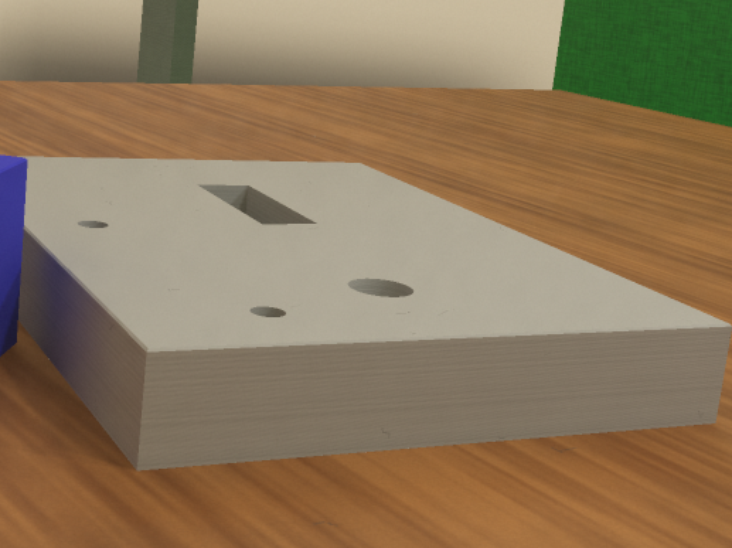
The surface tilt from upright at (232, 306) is 90°.
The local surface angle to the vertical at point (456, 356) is 0°.
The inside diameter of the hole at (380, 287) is 0.6 inches.
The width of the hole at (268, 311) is 0.3 inches.
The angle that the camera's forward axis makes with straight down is 76°.
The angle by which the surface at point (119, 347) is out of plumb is 0°.
